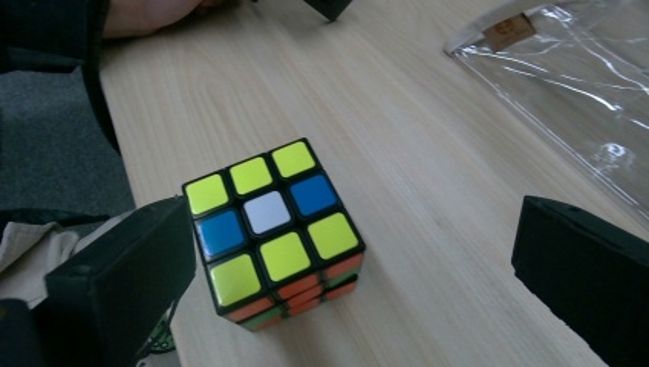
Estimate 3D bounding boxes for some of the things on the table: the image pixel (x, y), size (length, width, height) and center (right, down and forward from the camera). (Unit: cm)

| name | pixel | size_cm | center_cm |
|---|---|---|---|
| rubik's cube | [277, 240] | [5.7, 5.5, 5.7] | [-2.0, 2.7, 15.0] |

